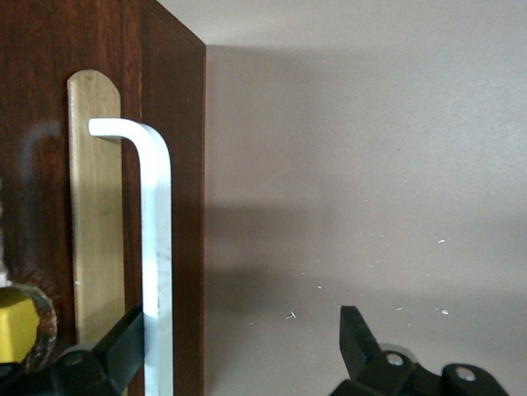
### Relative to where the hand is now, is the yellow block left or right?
left

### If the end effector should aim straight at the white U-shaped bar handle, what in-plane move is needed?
3.6 centimetres left, 8.2 centimetres up

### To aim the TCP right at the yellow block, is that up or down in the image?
up

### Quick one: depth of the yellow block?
12.2 centimetres

